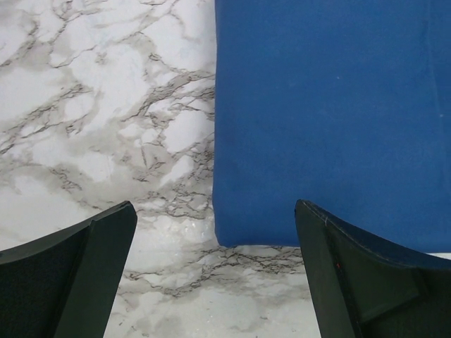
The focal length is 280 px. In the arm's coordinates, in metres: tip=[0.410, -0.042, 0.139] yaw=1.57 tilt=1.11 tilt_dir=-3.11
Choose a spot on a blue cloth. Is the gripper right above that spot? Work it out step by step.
Blue cloth: at (334, 87)
Going straight down, the gripper lands at: (224, 216)
Offset right in the picture ≈ 0.086 m
Offset up in the picture ≈ 0.094 m
Picture right, in the arm's axes = (cos(yaw), sin(yaw)) = (cos(1.57), sin(1.57)) = (0.001, 1.000)
Picture up, in the arm's axes = (-sin(yaw), cos(yaw)) = (-1.000, 0.001)
Move = offset right * picture right + offset up * picture up = 0.086 * (0.001, 1.000) + 0.094 * (-1.000, 0.001) = (-0.094, 0.086) m
New position = tip + move = (0.410, -0.042) + (-0.094, 0.086) = (0.316, 0.044) m
Length of the move = sqrt((-0.094)^2 + 0.086^2) = 0.127 m
Lined up (within 0.02 m)? 0.127 >= 0.02, so no
